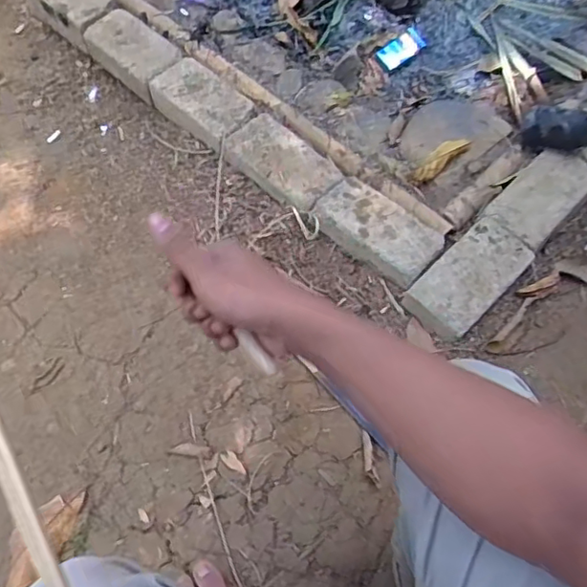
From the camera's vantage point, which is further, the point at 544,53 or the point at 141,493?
the point at 544,53

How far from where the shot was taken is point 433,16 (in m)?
1.341

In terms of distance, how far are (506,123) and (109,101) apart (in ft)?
2.591

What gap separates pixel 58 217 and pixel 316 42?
0.681 m

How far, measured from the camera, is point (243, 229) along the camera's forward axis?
3.491 feet

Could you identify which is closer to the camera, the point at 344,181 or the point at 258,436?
the point at 258,436

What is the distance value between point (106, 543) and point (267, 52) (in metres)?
0.948

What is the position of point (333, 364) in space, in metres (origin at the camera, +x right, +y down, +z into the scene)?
(0.028, 0.050, 0.418)

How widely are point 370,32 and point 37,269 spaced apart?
2.866 ft

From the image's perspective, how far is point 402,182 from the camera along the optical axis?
1.062 metres

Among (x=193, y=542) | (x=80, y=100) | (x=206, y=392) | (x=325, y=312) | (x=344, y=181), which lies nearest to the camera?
(x=325, y=312)

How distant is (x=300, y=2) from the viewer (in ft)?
4.448

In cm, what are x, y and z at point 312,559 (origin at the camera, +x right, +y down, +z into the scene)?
(2.5, 35.8, 80.2)

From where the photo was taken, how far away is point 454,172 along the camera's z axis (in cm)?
108.3

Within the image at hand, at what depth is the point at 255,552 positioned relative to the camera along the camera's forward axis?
0.806m

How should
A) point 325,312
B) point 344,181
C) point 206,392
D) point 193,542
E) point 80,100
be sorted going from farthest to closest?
point 80,100, point 344,181, point 206,392, point 193,542, point 325,312

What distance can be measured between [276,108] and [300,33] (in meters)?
0.266

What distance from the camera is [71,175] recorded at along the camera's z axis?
3.793 ft

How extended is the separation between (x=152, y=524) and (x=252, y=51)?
915 millimetres

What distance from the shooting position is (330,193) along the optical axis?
39.93 inches

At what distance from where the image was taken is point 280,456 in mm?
872

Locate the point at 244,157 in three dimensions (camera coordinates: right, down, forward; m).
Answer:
(-0.088, -0.242, 1.079)

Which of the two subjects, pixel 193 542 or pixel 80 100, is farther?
pixel 80 100
